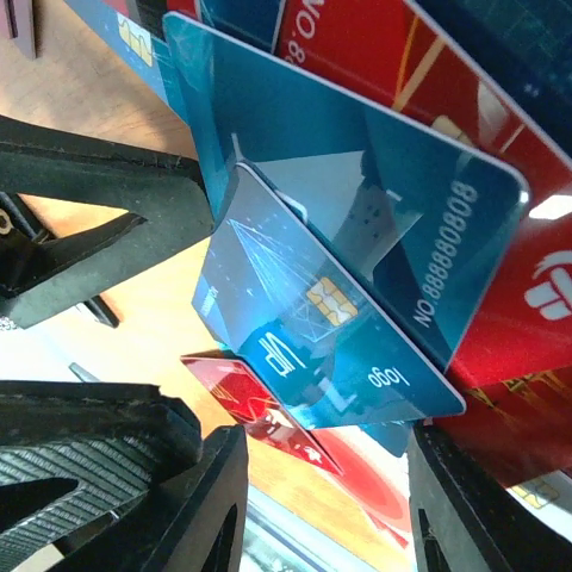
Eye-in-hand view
Question: With columns numbered from the right edge, is the column shift that would bring the blue credit card located at (x=415, y=211) to the centre positive or negative?
(A) negative
(B) positive
Answer: (B) positive

Question: Would a gripper nudging the blue credit card located at (x=415, y=211) straight to the image's closest side edge push it left or right?
(A) left
(B) right
Answer: (B) right

Question: In a depth visualization where nearer surfaces are drawn brighter, which would appear brighter, the blue credit card located at (x=415, y=211) or the red VIP card located at (x=229, y=380)?
(A) the blue credit card
(B) the red VIP card
Answer: (A) the blue credit card

